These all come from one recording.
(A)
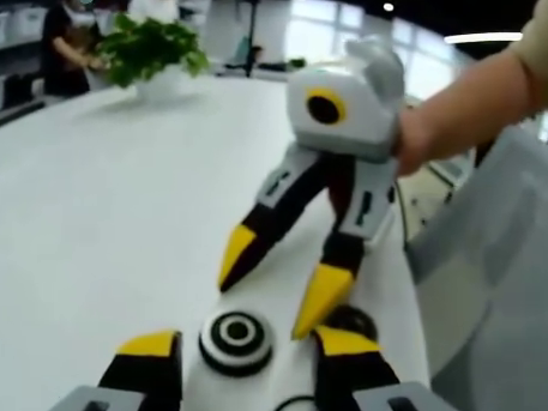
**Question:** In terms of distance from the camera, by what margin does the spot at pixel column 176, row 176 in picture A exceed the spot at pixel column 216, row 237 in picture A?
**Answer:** Around 8.4 cm

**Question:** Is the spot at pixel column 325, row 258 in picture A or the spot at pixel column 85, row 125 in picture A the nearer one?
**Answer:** The spot at pixel column 325, row 258 in picture A

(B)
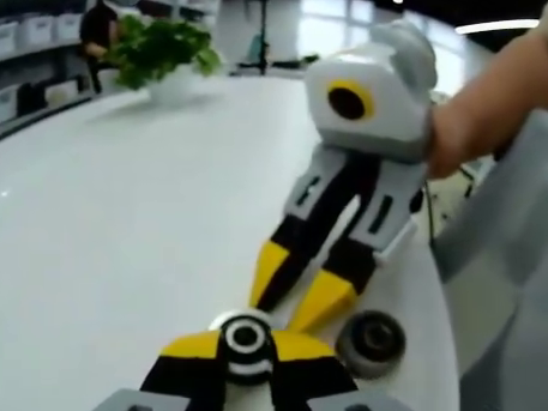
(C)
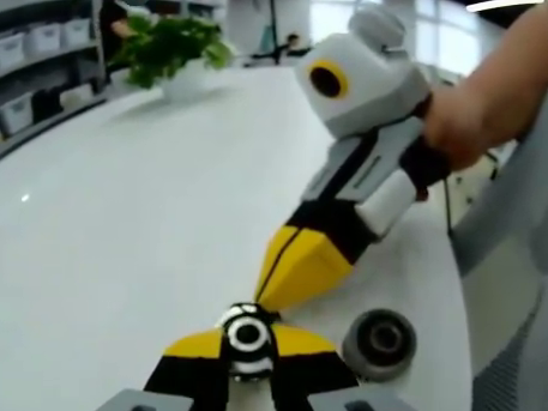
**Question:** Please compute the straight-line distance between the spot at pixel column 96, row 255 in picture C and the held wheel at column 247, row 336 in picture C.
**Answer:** Around 16.1 cm

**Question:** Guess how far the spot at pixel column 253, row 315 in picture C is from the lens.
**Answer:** Around 12.8 cm

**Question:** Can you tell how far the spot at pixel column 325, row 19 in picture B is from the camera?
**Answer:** Around 373.9 cm

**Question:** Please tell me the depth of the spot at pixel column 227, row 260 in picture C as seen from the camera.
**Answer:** Around 18.7 cm

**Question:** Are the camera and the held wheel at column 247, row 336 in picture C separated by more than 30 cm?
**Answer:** No

